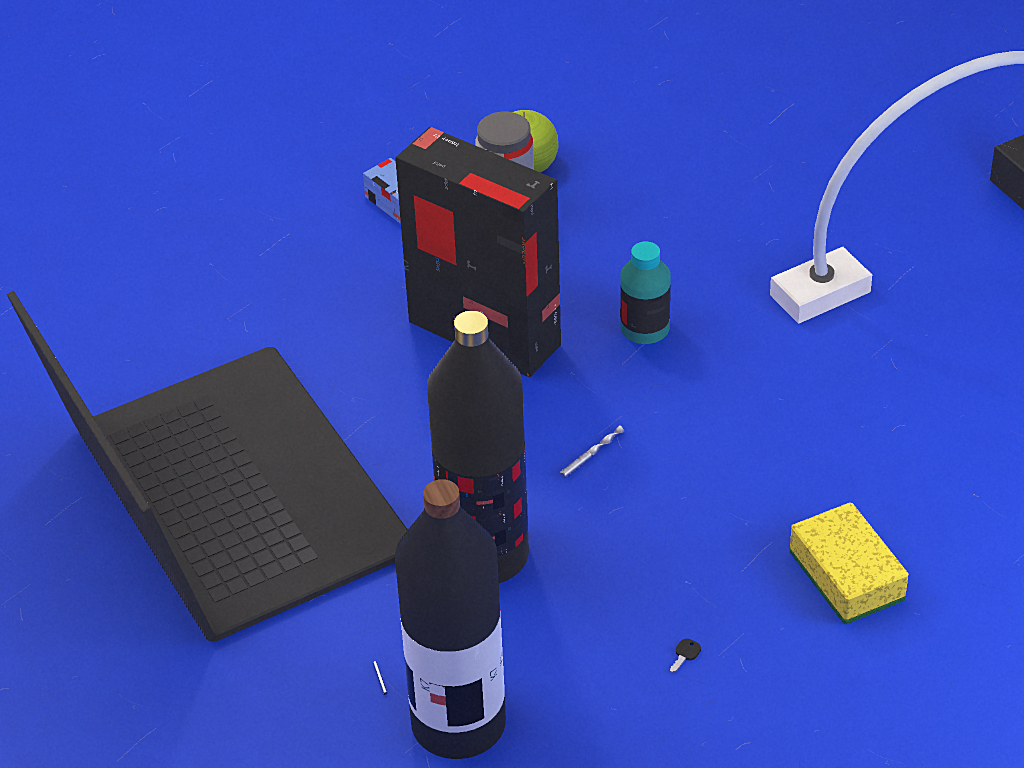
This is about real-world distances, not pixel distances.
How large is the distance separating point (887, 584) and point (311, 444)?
0.606 meters

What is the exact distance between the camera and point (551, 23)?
2.998 metres

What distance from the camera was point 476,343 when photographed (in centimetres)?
216.2

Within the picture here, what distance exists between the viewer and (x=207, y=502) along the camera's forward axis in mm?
2423

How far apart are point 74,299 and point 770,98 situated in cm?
85.6

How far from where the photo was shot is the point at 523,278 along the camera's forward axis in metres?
2.455

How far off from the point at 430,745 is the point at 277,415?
0.459 m

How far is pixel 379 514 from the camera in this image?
2405 mm

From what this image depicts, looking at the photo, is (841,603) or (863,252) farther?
(863,252)

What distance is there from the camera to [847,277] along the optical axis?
2.606m

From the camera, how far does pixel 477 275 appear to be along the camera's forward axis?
2.497 meters

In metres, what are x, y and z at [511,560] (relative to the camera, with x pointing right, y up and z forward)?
(0.000, -0.171, 2.339)

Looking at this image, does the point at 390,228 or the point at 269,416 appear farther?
the point at 390,228

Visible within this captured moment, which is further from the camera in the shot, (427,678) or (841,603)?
(841,603)

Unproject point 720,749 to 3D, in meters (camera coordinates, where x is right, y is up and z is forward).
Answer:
(0.190, -0.334, 2.203)

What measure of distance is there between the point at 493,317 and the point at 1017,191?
0.635 metres

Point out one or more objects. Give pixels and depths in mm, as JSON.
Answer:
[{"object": "key", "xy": [685, 652], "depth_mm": 2280}]

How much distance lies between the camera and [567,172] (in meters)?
2.793
